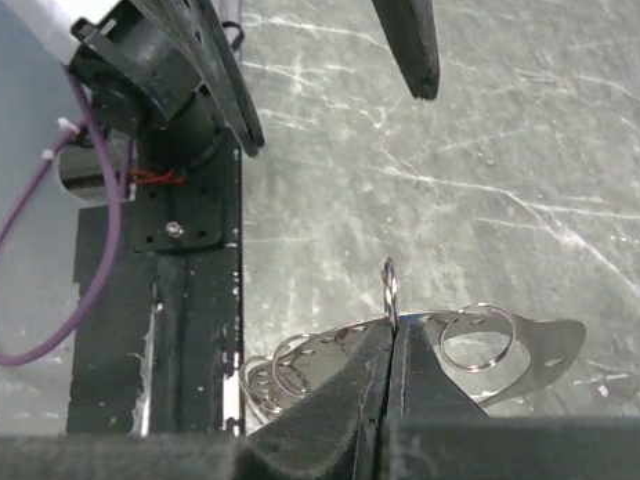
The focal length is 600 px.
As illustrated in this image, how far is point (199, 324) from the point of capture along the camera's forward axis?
46.4 centimetres

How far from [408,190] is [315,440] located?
428mm

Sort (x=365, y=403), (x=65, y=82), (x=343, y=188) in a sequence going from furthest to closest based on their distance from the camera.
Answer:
(x=65, y=82) → (x=343, y=188) → (x=365, y=403)

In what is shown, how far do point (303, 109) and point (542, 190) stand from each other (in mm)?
221

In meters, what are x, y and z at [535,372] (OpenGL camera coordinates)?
(0.155, -0.096, -0.411)

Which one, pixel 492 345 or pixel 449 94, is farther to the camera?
pixel 449 94

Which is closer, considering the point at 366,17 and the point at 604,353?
the point at 604,353

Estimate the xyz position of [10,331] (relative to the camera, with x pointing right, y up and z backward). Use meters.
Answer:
(-0.224, -0.068, -0.482)

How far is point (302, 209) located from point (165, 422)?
7.44 inches

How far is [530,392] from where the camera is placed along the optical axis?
1.332ft

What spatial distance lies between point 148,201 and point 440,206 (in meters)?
0.233

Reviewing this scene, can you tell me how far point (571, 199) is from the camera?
46.9 centimetres

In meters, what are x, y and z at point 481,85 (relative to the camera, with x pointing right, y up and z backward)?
(0.147, 0.141, -0.533)

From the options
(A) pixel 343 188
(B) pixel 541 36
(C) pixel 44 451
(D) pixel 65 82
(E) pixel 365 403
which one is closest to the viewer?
(C) pixel 44 451

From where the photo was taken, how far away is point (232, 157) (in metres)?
0.523

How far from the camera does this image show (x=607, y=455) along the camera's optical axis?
0.030m

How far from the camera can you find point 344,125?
53.2 centimetres

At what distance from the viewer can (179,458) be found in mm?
34

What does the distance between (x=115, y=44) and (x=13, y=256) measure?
0.204 metres

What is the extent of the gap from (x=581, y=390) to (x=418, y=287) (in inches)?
5.58

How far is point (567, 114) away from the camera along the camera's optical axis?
0.507 meters

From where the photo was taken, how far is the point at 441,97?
1.749ft

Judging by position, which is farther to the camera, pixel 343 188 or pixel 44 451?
pixel 343 188
